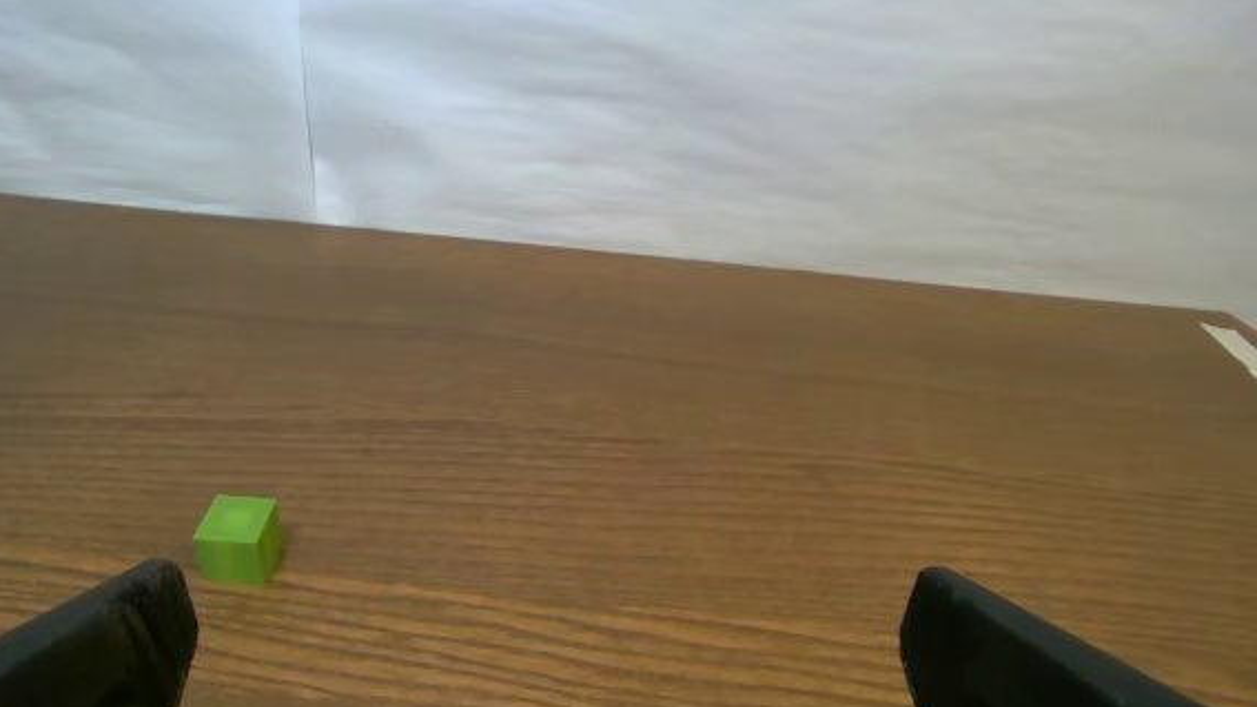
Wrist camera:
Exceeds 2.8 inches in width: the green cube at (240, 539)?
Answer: No.
